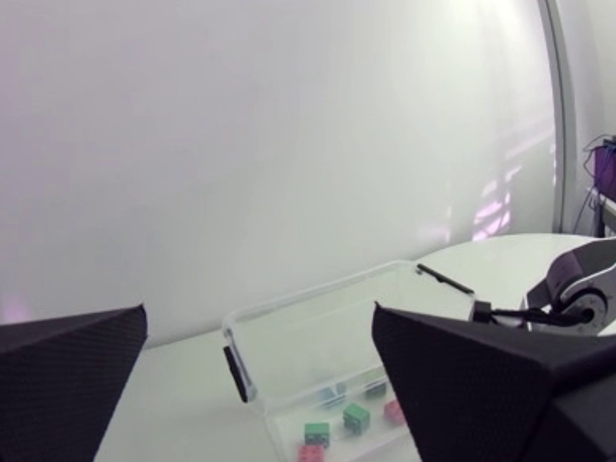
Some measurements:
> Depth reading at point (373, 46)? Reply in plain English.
The distance from the camera to point (373, 46) is 74.9 cm.
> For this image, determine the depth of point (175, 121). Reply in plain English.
From where the picture was taken, point (175, 121) is about 59.8 cm away.
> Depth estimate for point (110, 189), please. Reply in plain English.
From where the picture was taken, point (110, 189) is about 57.2 cm away.
